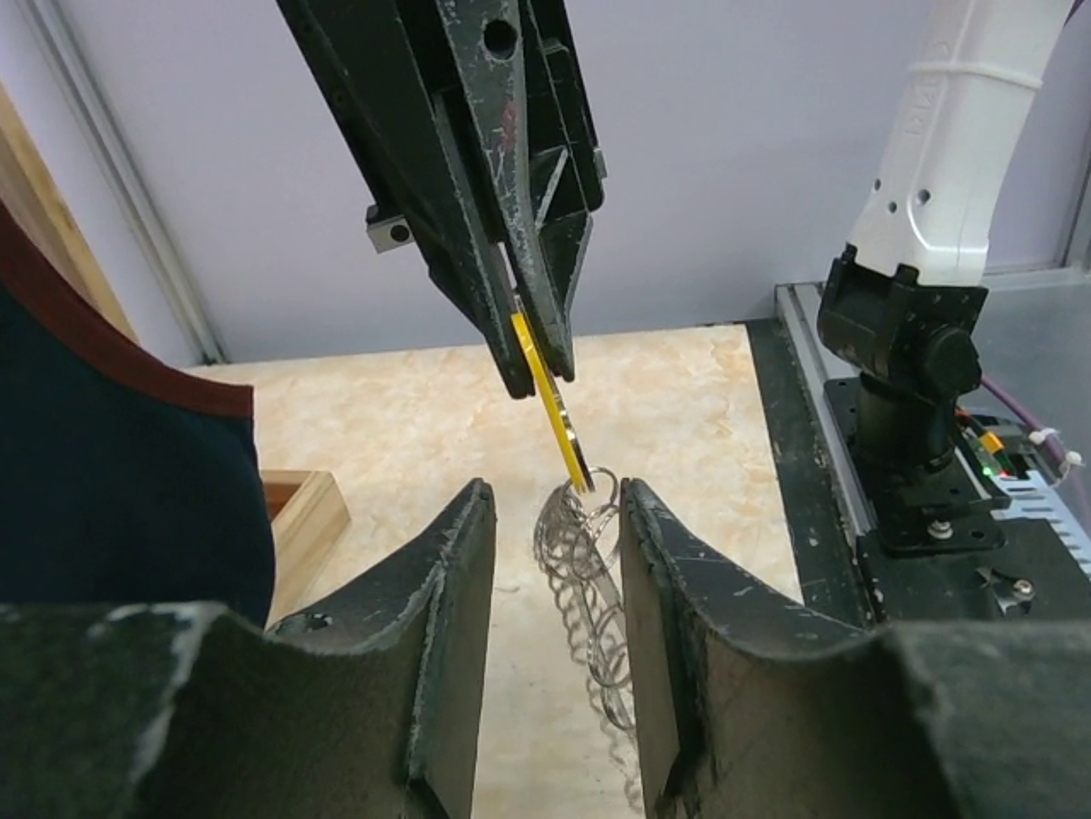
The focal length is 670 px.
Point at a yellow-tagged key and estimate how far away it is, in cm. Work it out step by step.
Location: (542, 379)
Endpoints: (519, 312), (586, 491)
Apparent size = sqrt((586 - 519)**2 + (491 - 312)**2) = 191 px
Physical size ~ 4.6 cm
Distance from the camera = focal length * physical size / apparent size = 670 * 4.6 / 191 = 16.1 cm
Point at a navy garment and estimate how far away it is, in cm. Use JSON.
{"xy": [133, 499], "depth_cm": 29.7}
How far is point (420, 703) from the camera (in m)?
0.07
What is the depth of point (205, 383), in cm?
32.3
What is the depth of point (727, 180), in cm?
69.5
